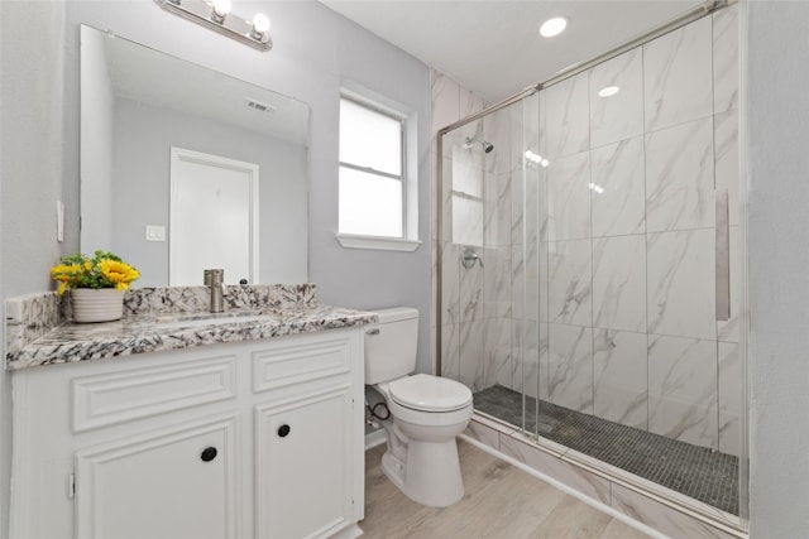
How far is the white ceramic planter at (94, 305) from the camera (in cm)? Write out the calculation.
Opposite edges: (72, 305), (123, 305)
Physical span: about 16.4 cm
Span in pixels = 123 - 72 = 51 px
Focal length: about 330 px
Distance = focal length * physical span / span in pixels = 330 * 16.4 / 51 = 106.1 cm
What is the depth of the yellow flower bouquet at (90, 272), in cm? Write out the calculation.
Opposite edges: (50, 274), (139, 270)
Physical span: about 28.6 cm
Span in pixels = sqrt((139 - 50)^2 + (274 - 270)^2) = 89 px
Distance = focal length * physical span / span in pixels = 330 * 28.6 / 89 = 106.0 cm
